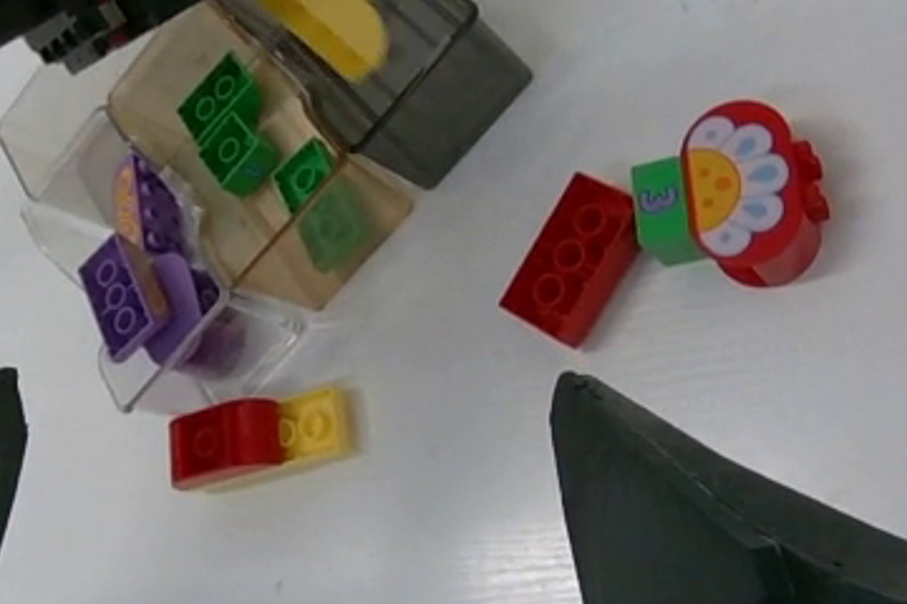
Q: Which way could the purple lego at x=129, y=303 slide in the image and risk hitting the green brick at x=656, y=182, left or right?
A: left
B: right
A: B
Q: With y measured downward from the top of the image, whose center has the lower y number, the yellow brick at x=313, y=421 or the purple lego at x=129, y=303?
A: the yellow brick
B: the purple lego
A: B
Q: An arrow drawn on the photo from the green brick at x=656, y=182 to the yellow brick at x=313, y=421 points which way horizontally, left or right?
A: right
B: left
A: B
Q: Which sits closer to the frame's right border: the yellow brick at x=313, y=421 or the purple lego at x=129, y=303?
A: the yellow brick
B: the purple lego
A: A
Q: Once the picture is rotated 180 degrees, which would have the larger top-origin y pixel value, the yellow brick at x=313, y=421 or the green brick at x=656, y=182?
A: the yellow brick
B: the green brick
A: B
